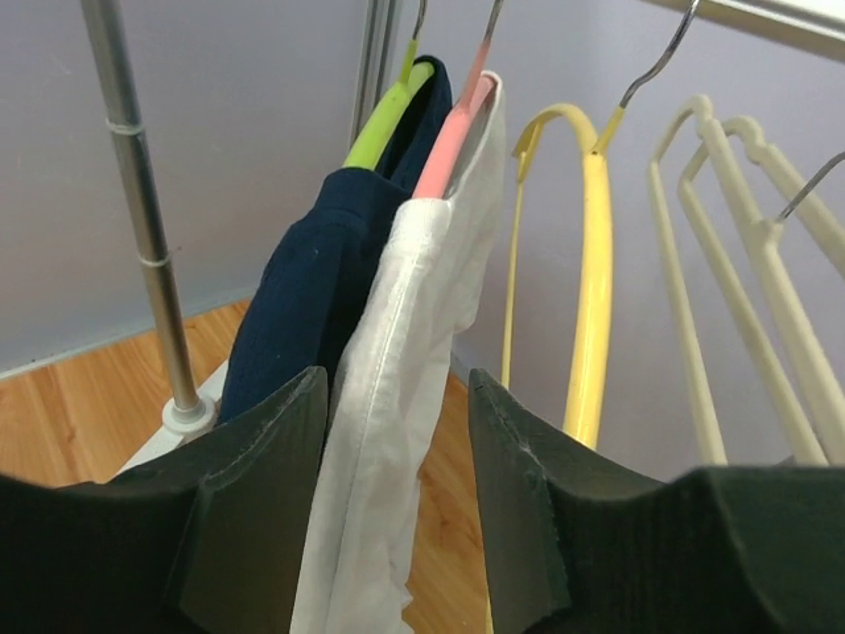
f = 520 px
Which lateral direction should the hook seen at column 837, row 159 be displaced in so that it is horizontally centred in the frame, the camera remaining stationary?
left
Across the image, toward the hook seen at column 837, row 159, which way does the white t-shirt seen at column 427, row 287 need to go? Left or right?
right
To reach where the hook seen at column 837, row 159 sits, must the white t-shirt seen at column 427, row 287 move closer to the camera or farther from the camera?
farther
